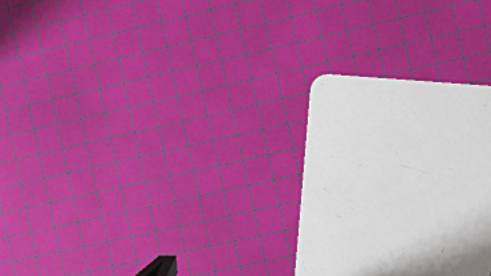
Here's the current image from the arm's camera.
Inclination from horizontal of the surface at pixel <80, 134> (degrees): 0
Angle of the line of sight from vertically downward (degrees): 8
